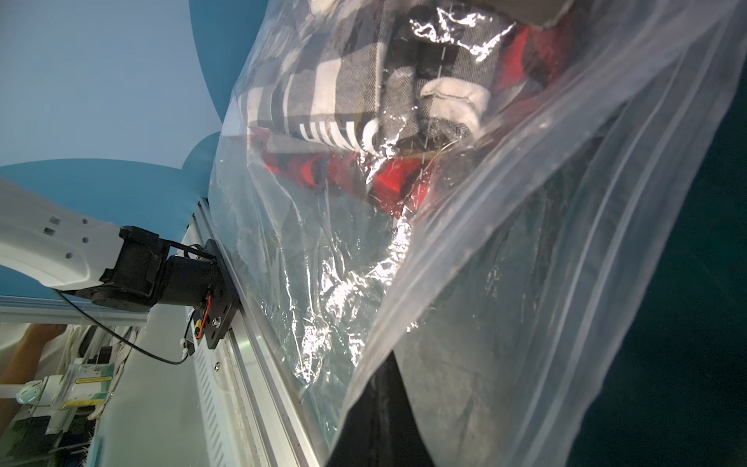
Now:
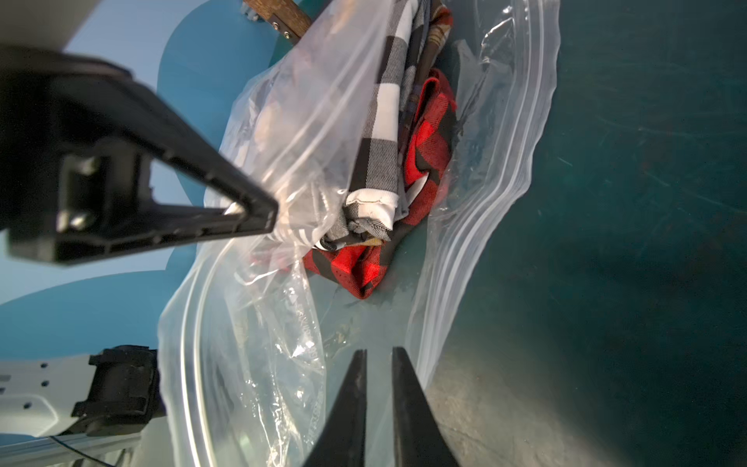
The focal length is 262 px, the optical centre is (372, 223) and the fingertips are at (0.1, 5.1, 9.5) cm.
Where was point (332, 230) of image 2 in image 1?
[394, 127]
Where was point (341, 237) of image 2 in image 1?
[406, 138]
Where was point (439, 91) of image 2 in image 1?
out of view
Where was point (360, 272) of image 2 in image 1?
[411, 192]
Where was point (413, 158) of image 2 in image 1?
[521, 48]
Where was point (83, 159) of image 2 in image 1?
out of view
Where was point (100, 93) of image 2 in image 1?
out of view
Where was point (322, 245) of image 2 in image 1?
[374, 148]
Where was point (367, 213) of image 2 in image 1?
[444, 113]
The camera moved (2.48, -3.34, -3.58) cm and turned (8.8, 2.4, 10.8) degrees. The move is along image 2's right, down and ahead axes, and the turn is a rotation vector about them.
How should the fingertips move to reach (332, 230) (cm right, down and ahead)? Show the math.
In image 1: (394, 127)
Lens distortion: small, but non-square pixels can throw off triangulation
Estimated depth ≈ 19.9 cm
Right of the camera = (x - centre x) * depth / focal length = (332 - 372) * 19.9 / 262 = -3.0 cm
Down from the camera = (y - centre y) * depth / focal length = (230 - 223) * 19.9 / 262 = 0.5 cm
Offset = (right, down, depth) - fingertips = (-3.0, 0.5, 19.9) - (0.1, 5.1, 9.5) = (-3.1, -4.6, 10.4) cm
Between the fingers? no
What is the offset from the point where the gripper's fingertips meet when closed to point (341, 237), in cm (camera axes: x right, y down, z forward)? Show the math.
In image 1: (406, 138)
Lens distortion: small, but non-square pixels can throw off triangulation
Estimated depth ≈ 20.2 cm
Right of the camera = (x - centre x) * depth / focal length = (341 - 372) * 20.2 / 262 = -2.4 cm
Down from the camera = (y - centre y) * depth / focal length = (237 - 223) * 20.2 / 262 = 1.1 cm
Offset = (right, down, depth) - fingertips = (-2.4, 1.1, 20.2) - (0.1, 5.1, 9.5) = (-2.5, -4.0, 10.7) cm
Between the fingers? no
